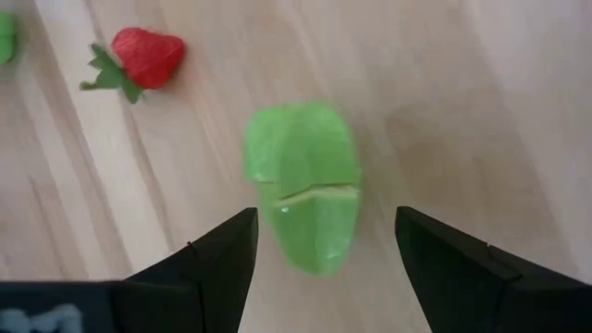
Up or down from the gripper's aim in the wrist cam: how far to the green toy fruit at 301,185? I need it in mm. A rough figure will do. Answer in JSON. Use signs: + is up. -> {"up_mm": 11}
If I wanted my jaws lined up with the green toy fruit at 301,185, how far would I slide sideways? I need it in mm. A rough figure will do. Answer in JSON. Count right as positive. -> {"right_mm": -9}
